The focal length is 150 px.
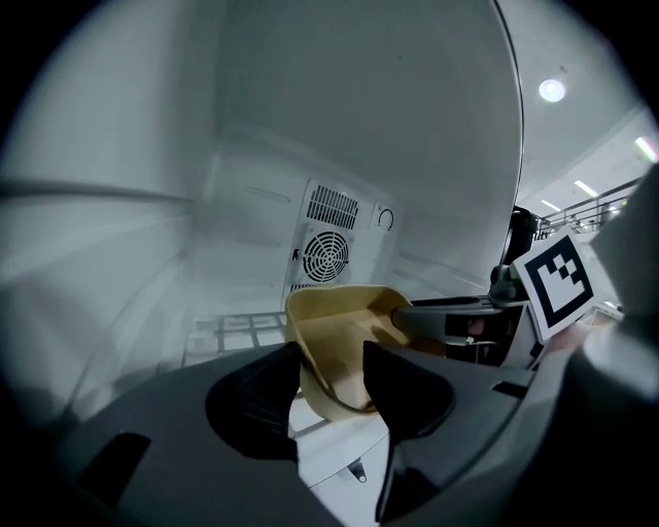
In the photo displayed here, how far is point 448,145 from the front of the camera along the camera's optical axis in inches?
3.69

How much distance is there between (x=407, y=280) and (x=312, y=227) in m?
0.221

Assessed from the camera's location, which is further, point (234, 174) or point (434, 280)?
point (434, 280)

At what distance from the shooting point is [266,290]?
0.206m

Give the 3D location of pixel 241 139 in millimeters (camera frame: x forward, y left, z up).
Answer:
(125, 98, 137)

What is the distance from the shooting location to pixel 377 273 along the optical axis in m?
0.334

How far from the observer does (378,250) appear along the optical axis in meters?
0.311

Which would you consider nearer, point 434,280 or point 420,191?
point 420,191

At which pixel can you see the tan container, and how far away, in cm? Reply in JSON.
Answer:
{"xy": [340, 329], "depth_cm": 13.8}

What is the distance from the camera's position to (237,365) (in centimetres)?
5.6

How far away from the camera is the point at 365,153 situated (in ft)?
0.518

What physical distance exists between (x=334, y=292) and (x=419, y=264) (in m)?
0.230

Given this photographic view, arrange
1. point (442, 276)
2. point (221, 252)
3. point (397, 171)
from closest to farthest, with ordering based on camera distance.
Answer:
point (221, 252) → point (397, 171) → point (442, 276)

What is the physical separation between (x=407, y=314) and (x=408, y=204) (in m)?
0.230

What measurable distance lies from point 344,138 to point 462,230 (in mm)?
242

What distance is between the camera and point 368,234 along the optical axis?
11.02 inches

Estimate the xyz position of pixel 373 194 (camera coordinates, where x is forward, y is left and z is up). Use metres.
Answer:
(0.253, -0.070, 0.127)

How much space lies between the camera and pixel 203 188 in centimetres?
12.1
